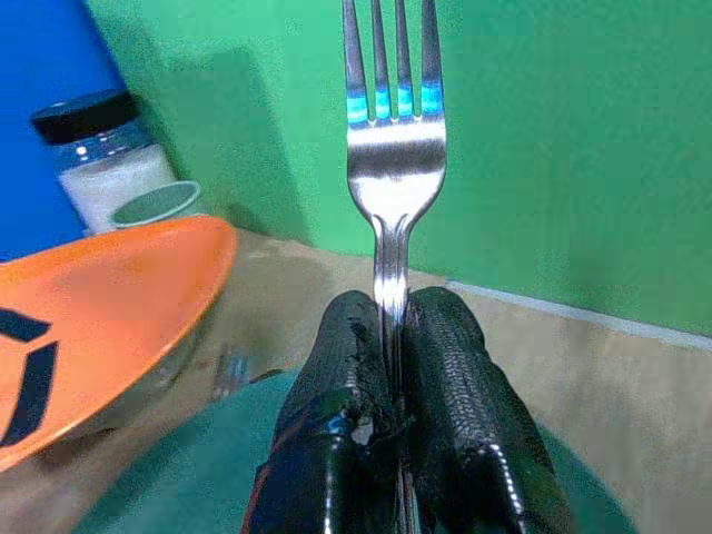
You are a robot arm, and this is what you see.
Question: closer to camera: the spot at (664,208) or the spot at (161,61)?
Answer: spot at (664,208)

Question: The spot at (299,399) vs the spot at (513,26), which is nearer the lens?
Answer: spot at (299,399)

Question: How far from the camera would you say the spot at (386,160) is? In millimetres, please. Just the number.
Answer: 115

